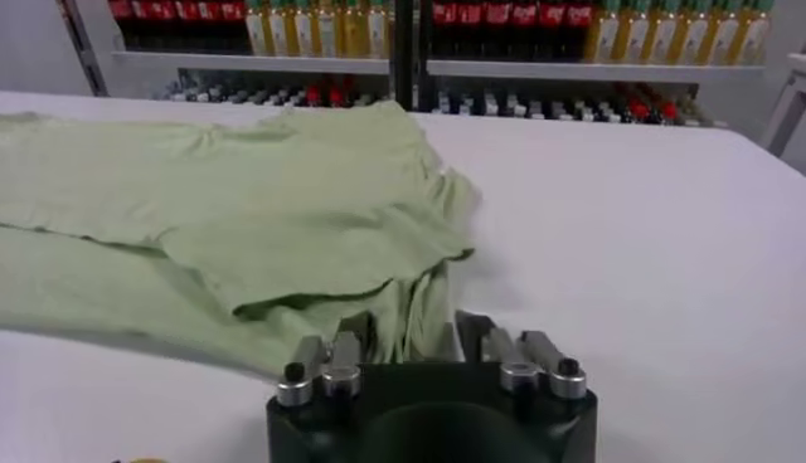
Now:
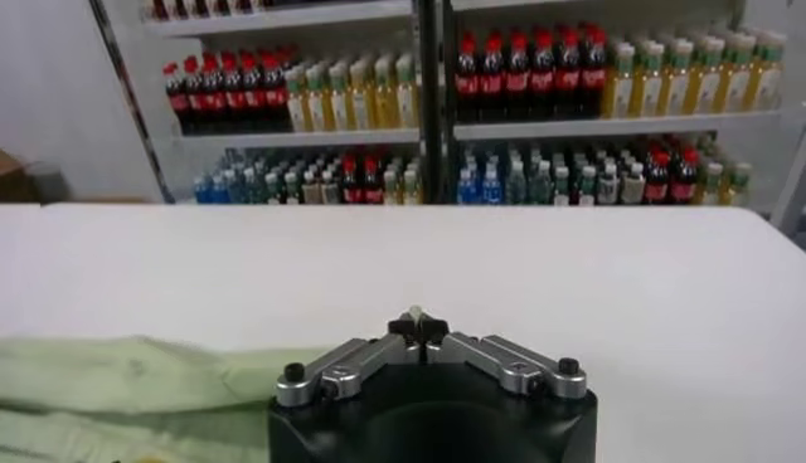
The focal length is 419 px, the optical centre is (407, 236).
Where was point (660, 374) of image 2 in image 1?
[630, 271]
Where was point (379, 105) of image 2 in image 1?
[348, 31]
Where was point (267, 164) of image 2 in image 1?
[224, 92]
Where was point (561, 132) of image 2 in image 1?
[540, 74]
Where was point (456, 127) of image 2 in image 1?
[429, 61]
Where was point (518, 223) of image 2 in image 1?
[483, 130]
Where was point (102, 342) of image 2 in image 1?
out of view
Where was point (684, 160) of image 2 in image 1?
[662, 115]
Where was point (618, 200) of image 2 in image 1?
hidden
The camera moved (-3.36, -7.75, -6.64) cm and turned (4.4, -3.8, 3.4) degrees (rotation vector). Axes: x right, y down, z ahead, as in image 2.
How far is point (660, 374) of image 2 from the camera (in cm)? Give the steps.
In image 1: (630, 271)
Lens distortion: small
Corrected for the turn = (630, 271) rotated by (-4.4, 3.8, -3.4) degrees = (672, 291)
Parallax in y = 291 - 374 = -83 px
Pixels from centre = 291 - 236 = 55 px
Depth = (focal length * move down - pixels from centre * move ahead) / parallax = (419 * (-7.75) - 55 * (-6.64)) / (-83) = (-3247.25 - (-365.2)) / (-83) = -2882.05 / (-83) = 34.7 cm
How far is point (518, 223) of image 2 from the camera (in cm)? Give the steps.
In image 1: (483, 130)
Lens distortion: small
Corrected for the turn = (483, 130) rotated by (-4.4, 3.8, -3.4) degrees = (505, 157)
Parallax in y = 157 - 223 = -66 px
Pixels from centre = 157 - 236 = -79 px
Depth = (focal length * move down - pixels from centre * move ahead) / parallax = (419 * (-7.75) - (-79) * (-6.64)) / (-66) = (-3247.25 - 524.56) / (-66) = -3771.81 / (-66) = 57.1 cm
